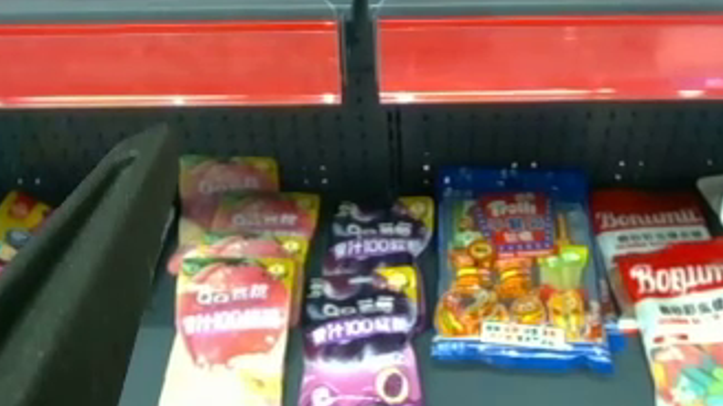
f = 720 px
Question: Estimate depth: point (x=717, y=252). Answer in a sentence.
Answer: Point (x=717, y=252) sits about 65.1 centimeters away.

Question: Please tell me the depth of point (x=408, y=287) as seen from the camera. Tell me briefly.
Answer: 68.2 centimeters, roughly.

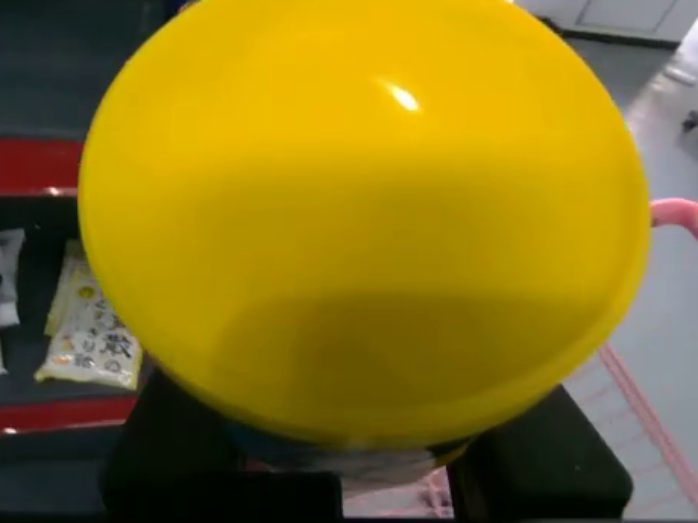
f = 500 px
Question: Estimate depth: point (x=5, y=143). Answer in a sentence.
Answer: Point (x=5, y=143) sits about 32.3 centimeters away.

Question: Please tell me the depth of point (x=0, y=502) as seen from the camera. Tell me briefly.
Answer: 80.8 centimeters, roughly.

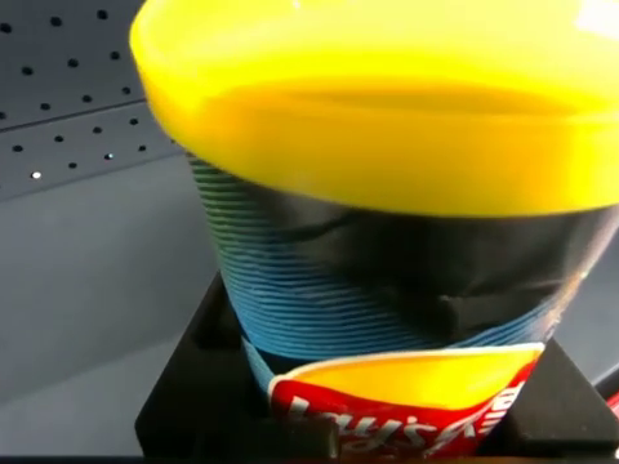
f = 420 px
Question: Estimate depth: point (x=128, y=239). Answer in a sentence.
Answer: Point (x=128, y=239) sits about 27.8 centimeters away.

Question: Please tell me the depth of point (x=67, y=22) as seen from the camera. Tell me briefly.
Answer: 24.4 centimeters, roughly.

